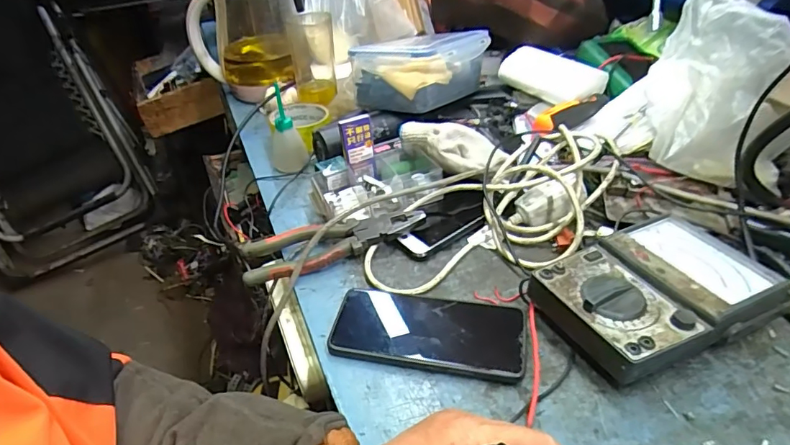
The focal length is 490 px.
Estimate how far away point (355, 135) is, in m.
0.580
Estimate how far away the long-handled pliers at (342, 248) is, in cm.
52.0
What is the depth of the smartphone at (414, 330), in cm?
42.6
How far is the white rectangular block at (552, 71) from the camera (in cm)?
69.4
